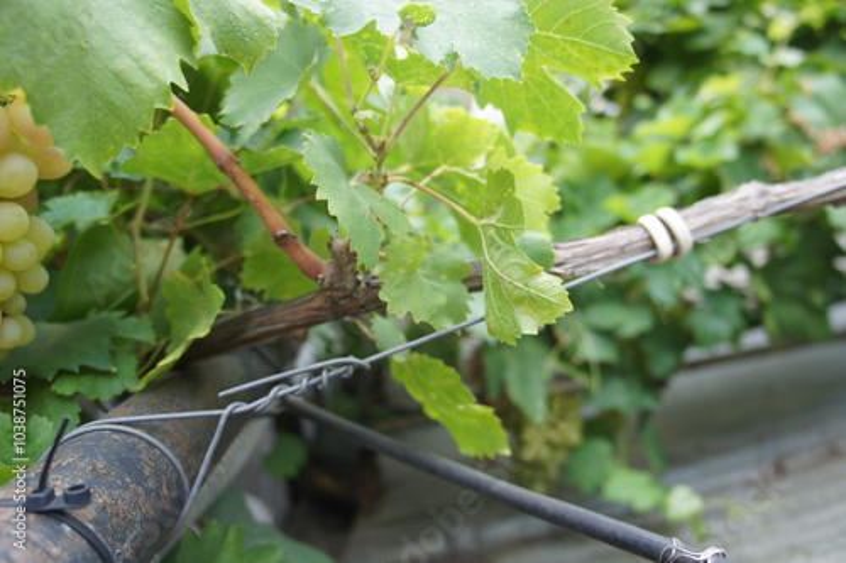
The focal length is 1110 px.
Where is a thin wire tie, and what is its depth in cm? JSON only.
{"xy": [296, 372], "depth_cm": 48.3}
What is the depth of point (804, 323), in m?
1.09
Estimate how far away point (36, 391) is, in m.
0.51
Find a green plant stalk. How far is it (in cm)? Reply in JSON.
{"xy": [137, 242], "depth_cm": 59.3}
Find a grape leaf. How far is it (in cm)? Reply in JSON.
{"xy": [513, 267], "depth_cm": 47.4}
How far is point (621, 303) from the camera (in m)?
1.03
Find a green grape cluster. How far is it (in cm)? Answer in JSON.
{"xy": [549, 442], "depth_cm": 105.6}
